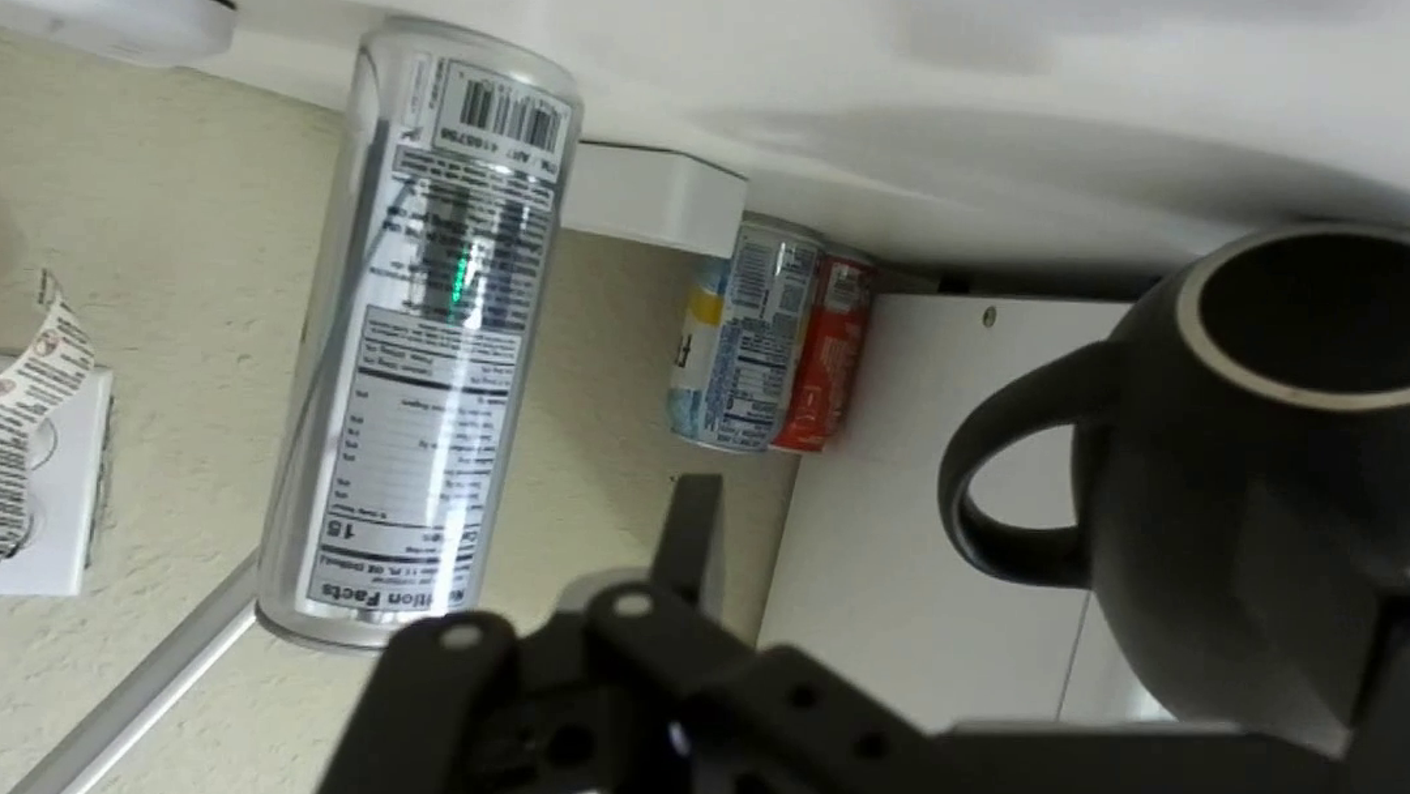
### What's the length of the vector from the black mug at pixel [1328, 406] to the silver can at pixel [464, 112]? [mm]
Roughly 193 mm.

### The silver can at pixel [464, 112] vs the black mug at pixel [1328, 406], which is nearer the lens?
The black mug.

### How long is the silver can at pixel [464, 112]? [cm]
Roughly 15.1 cm.

